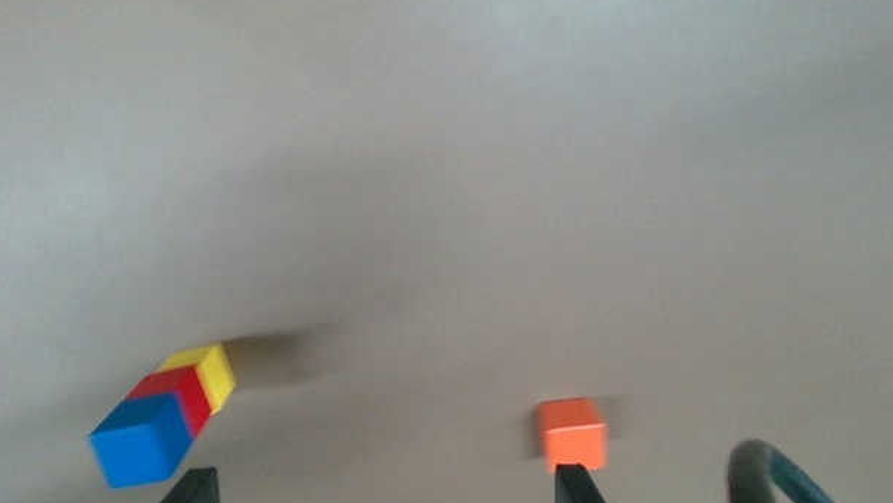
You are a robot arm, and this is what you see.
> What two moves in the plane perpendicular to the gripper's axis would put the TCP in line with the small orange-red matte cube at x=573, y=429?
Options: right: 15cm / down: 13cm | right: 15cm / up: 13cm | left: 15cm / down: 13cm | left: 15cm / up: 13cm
right: 15cm / down: 13cm
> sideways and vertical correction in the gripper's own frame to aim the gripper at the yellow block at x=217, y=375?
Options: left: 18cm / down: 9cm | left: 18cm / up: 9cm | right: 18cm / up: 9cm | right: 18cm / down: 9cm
left: 18cm / down: 9cm
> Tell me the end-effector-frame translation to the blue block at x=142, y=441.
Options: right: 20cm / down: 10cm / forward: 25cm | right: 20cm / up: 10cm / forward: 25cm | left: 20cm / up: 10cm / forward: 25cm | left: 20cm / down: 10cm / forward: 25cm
left: 20cm / down: 10cm / forward: 25cm
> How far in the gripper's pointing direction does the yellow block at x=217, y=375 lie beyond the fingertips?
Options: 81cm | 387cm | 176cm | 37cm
37cm
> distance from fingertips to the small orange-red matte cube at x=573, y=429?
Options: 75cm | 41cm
41cm
